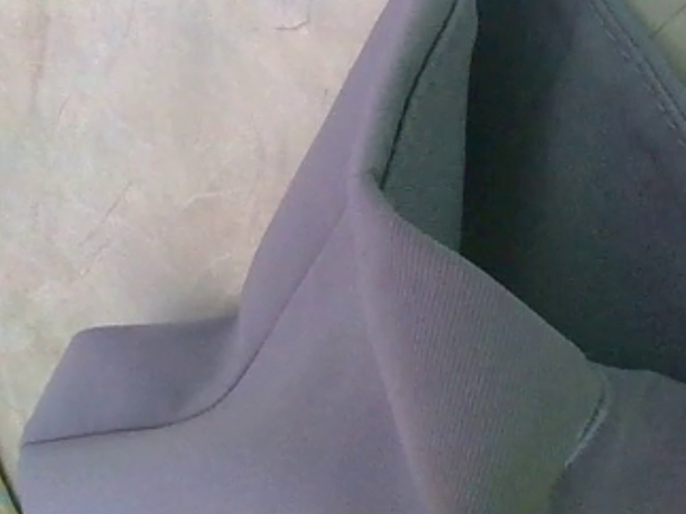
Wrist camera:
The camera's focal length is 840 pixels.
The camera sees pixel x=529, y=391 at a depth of 10 cm.
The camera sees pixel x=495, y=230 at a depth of 15 cm.
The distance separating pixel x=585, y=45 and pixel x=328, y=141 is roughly 7 cm.
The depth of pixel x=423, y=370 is 10 cm.
